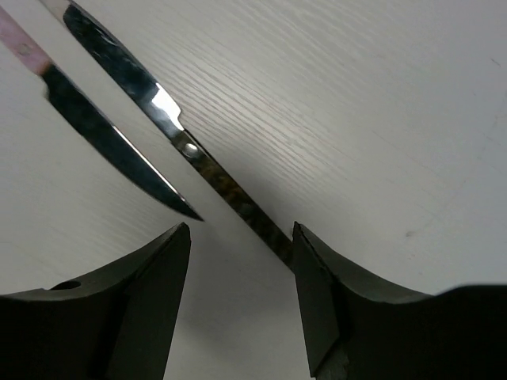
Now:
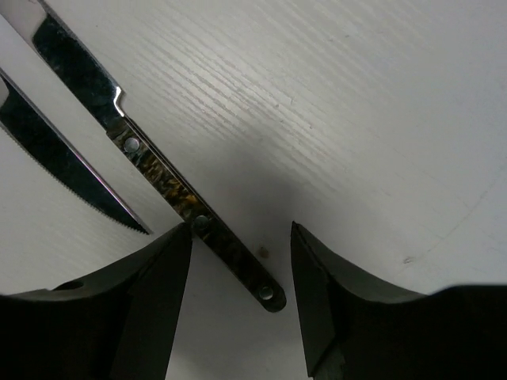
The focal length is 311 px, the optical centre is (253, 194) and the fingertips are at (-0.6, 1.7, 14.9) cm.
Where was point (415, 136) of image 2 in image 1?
[410, 135]
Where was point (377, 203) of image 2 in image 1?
[382, 189]
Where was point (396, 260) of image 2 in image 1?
[399, 234]
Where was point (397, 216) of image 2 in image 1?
[398, 199]
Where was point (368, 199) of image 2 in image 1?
[374, 186]
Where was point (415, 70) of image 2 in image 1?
[406, 84]
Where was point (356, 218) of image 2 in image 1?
[365, 202]
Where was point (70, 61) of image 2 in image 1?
[141, 87]
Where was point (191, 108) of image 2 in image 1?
[234, 119]
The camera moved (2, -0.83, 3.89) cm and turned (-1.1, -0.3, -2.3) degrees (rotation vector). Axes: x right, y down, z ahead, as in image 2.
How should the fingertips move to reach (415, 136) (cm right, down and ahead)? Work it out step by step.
Match in image 1: (410, 135)
Lens distortion: small
With the camera's turn undone = (410, 135) rotated by (1.1, 0.3, 2.3) degrees = (415, 135)
Parallax in y = 135 - 136 = -1 px, too small to triangulate
Depth by eye ≈ 14.6 cm
Right of the camera = (x - centre x) * depth / focal length = (415 - 253) * 14.6 / 311 = 7.6 cm
Down from the camera = (y - centre y) * depth / focal length = (136 - 194) * 14.6 / 311 = -2.7 cm
From the fingertips = (right, down, depth) - fingertips = (7.6, -2.7, 14.6) - (-0.6, 1.7, 14.9) = (8.2, -4.4, -0.3) cm
Would closing now pinch that exact spot? no
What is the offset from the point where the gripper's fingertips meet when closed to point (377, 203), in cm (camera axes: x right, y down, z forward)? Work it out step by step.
Match in image 1: (382, 189)
Lens distortion: small
With the camera's turn undone = (382, 189) rotated by (1.1, 0.3, 2.3) degrees = (384, 188)
Parallax in y = 188 - 203 = -15 px
Pixels from centre = 188 - 194 = -6 px
Depth = (focal length * move down - pixels from centre * move ahead) / parallax = (311 * (-0.83) - (-6) * 3.89) / (-15) = (-258.13 - (-23.34)) / (-15) = -234.79 / (-15) = 15.7 cm
Right of the camera = (x - centre x) * depth / focal length = (377 - 253) * 15.7 / 311 = 6.3 cm
Down from the camera = (y - centre y) * depth / focal length = (203 - 194) * 15.7 / 311 = 0.5 cm
From the fingertips = (right, down, depth) - fingertips = (6.3, 0.5, 15.7) - (-0.6, 1.7, 14.9) = (6.9, -1.2, 0.8) cm
Would closing now pinch that exact spot? no
